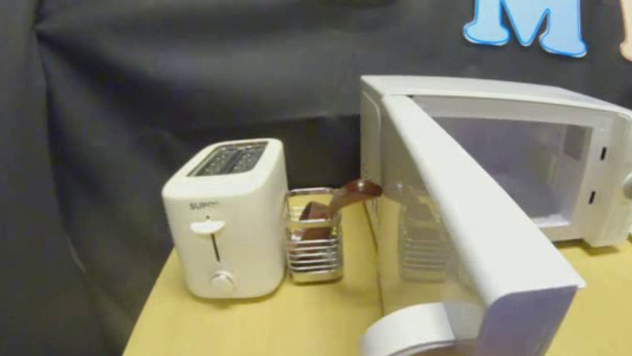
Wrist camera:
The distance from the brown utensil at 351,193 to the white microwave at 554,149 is 41.3 cm.
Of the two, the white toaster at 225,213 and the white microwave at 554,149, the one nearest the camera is the white toaster.
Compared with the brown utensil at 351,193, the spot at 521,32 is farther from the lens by 31.5 cm.
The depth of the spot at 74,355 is 63.1 cm.
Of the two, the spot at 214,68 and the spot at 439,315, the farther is the spot at 214,68.
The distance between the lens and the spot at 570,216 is 52.8 cm.
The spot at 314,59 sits 71.1 cm from the camera.
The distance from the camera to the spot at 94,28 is 63.0 cm.
